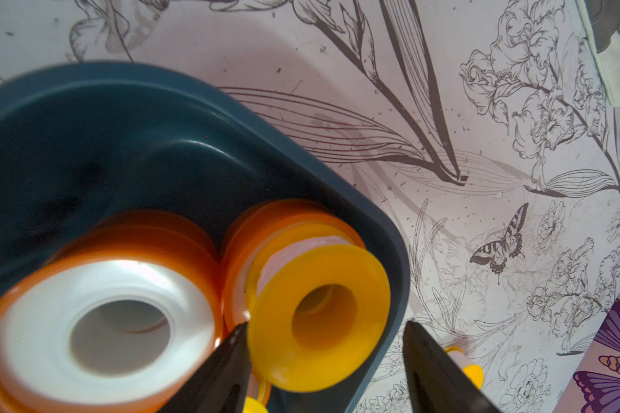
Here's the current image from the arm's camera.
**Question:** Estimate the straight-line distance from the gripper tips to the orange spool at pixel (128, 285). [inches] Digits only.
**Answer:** 3.0

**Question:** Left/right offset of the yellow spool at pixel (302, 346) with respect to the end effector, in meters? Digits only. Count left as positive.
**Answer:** 0.010

